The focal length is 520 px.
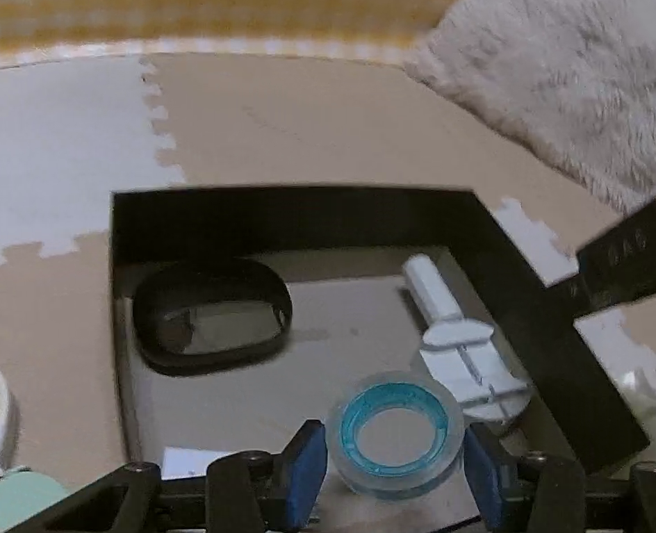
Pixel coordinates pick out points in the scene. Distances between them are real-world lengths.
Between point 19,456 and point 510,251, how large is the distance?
0.259 metres

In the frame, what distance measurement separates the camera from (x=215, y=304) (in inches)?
9.46

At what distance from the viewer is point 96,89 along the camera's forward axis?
42.4cm

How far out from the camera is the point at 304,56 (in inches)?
22.47

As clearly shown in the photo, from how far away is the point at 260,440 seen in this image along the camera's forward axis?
221 millimetres

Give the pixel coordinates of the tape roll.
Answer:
[394, 447]

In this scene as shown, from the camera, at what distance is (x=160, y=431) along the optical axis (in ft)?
0.696

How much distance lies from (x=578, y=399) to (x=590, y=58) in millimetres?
395

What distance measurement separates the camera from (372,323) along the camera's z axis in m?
0.287

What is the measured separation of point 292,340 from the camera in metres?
0.266

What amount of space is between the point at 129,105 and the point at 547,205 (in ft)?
1.268

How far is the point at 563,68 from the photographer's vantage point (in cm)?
46.8

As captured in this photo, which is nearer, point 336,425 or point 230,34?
point 336,425

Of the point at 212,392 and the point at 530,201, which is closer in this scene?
the point at 212,392

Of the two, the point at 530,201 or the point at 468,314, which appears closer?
the point at 468,314

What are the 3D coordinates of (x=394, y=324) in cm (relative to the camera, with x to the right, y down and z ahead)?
(3.7, 3.3, 29.0)

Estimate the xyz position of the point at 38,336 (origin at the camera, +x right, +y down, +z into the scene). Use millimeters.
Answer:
(-149, 32, 234)

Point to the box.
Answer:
(287, 216)
